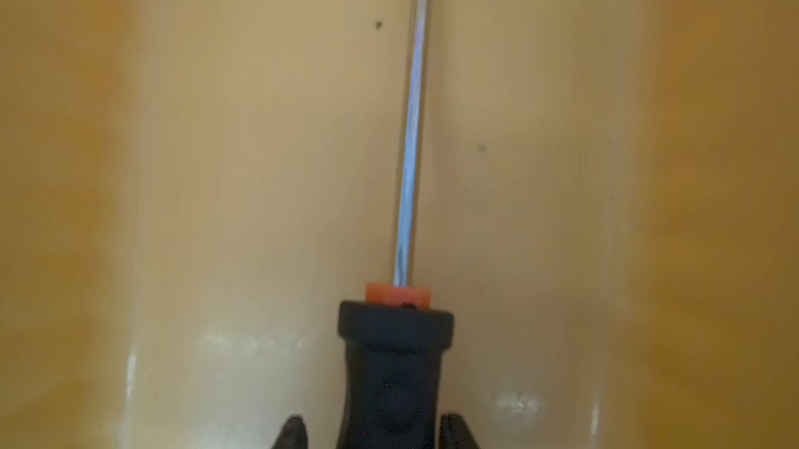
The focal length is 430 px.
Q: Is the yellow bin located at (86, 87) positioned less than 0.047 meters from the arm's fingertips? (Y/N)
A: N.
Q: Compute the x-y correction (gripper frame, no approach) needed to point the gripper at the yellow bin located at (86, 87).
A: 0.073 meters left, then 0.059 meters up.
